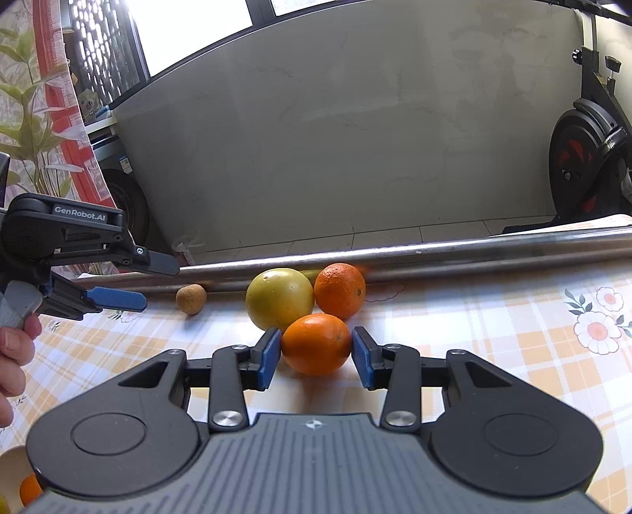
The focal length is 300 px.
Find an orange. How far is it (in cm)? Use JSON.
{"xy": [316, 344], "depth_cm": 13.1}
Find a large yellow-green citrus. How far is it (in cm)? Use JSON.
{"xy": [280, 297], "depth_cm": 18.5}
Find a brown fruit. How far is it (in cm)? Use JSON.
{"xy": [191, 298], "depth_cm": 24.6}
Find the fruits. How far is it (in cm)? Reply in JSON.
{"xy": [339, 290], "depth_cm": 18.8}
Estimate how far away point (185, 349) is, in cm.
21.6
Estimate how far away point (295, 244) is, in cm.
138.5
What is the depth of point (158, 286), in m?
0.293
